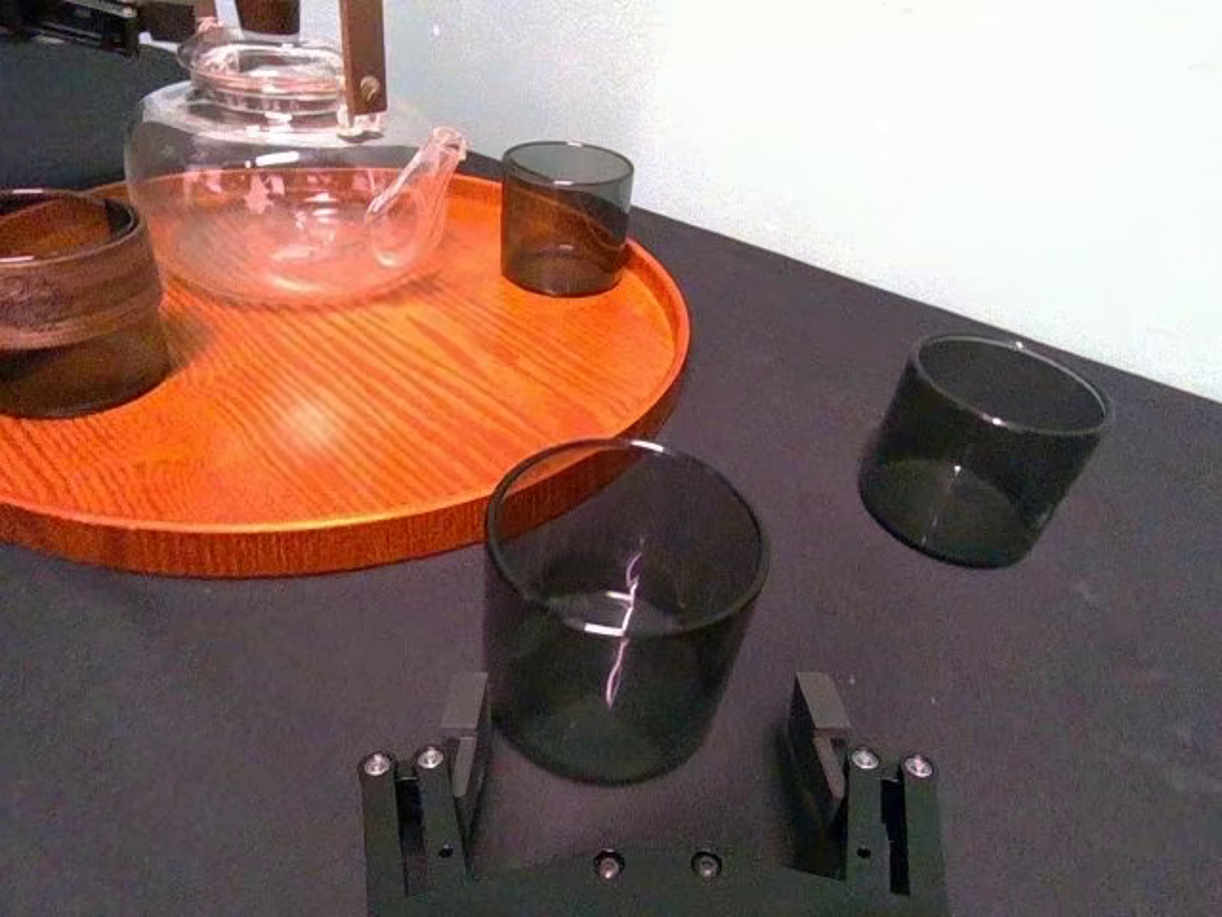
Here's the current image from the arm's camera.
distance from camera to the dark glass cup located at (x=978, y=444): 23.6 cm
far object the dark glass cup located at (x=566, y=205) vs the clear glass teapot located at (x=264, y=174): the dark glass cup
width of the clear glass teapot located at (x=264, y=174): 13.6 cm
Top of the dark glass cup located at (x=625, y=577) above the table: 5.3 cm
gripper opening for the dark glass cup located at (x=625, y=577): 6.0 cm
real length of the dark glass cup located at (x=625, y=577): 8.7 cm
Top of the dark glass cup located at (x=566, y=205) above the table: 6.2 cm
